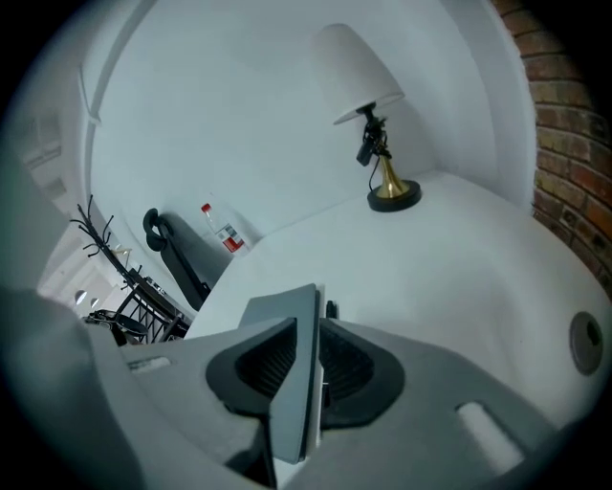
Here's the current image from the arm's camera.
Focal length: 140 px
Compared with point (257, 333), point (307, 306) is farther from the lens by 13.2 centimeters.
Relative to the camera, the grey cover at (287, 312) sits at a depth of 21.3 centimeters.
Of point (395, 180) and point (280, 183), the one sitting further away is point (280, 183).
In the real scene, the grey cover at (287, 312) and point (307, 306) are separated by 3.5 centimeters, point to point.
